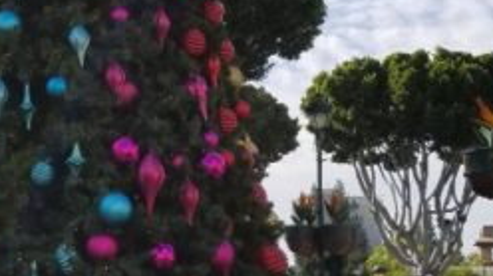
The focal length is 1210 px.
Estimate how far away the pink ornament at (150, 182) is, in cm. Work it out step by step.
Edges: (149, 152), (154, 209)
Actual size ≈ 34.8 cm
Apparent size = sqrt((154 - 149)^2 + (209 - 152)^2) = 57 px
Depth = focal length * actual size / apparent size = 1210 * 34.8 / 57 = 738.7 cm
